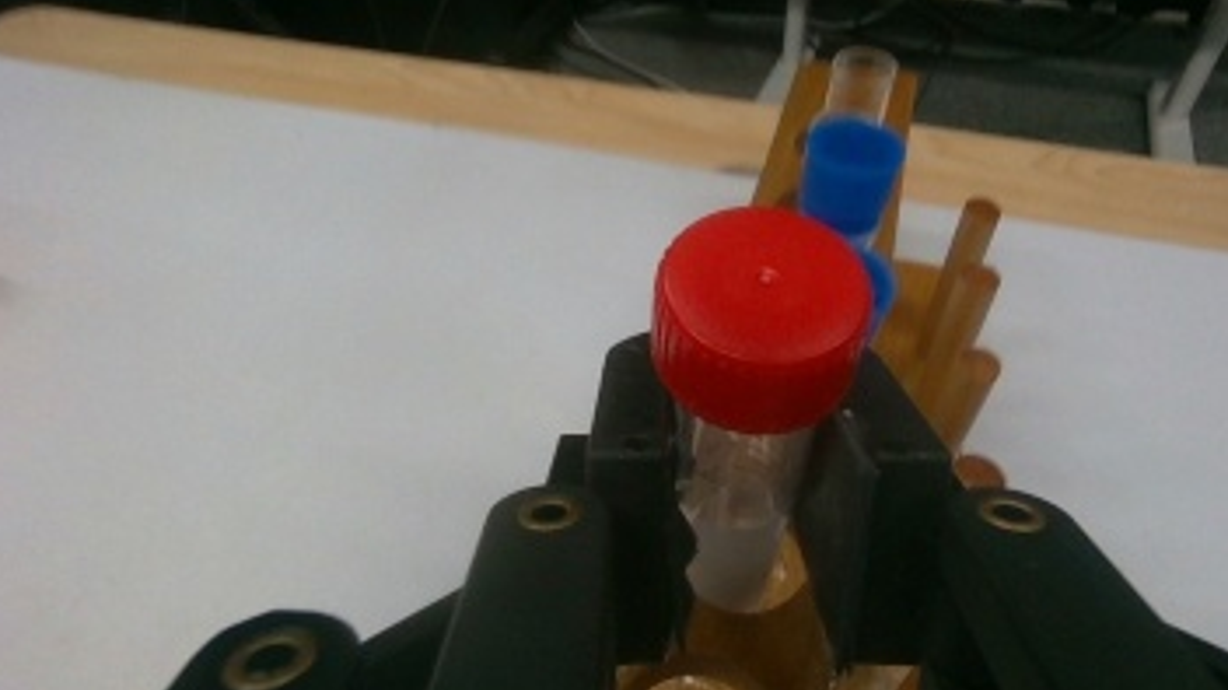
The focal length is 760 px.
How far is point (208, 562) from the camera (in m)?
0.217
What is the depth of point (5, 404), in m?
0.259
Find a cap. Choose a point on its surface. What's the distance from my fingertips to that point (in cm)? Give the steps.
Where the fingertips would meet: pixel (719, 414), depth ~ 11.2 cm
Cap: pixel (760, 313), depth ~ 7.5 cm
Ahead = object depth - fingertip depth = 7.5 - 11.2 = -3.7 cm
Right of the fingertips ~ 0.1 cm
Down from the fingertips ~ -1.3 cm
Straight-line distance = sqrt(ahead**2 + right**2 + down**2) = sqrt((-3.7)**2 + 0.1**2 + (-1.3)**2) = 3.9 cm
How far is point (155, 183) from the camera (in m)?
0.347
